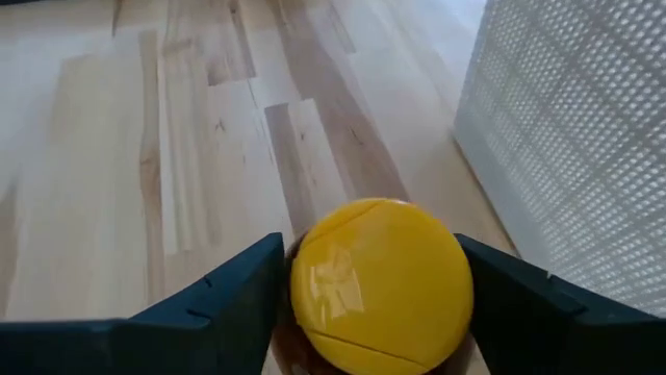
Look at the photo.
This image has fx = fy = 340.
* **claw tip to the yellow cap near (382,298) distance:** 1.1in.
